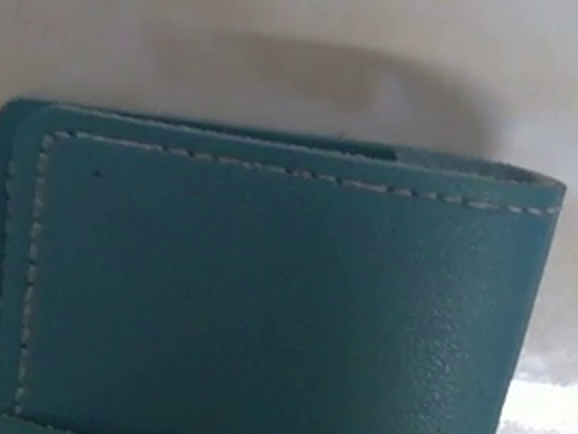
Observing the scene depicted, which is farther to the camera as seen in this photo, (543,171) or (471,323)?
(543,171)

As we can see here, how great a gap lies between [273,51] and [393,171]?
0.030 m

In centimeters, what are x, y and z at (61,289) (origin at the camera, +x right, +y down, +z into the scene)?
(-2.9, 0.9, 9.6)

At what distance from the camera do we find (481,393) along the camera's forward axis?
0.101m

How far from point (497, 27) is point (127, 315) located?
65 mm

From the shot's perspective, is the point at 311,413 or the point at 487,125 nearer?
the point at 311,413

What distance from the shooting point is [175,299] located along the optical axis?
3.78 inches

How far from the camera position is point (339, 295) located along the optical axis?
9.6 centimetres

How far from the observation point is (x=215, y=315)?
9.6 centimetres

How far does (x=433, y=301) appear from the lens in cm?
9.6

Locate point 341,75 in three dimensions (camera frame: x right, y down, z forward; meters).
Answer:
(0.007, -0.020, 0.115)

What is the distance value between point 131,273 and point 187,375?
0.048 feet

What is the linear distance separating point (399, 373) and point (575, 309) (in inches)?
1.73

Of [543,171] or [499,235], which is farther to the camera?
[543,171]

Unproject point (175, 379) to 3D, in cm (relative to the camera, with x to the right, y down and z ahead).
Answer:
(-1.4, 2.0, 9.8)

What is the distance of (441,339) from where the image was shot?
0.097 metres

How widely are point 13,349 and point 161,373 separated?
2.0 centimetres

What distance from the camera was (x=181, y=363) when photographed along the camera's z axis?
0.097 meters

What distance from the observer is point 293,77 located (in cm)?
11.4

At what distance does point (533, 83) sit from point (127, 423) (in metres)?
0.074

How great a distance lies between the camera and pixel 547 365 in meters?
0.131
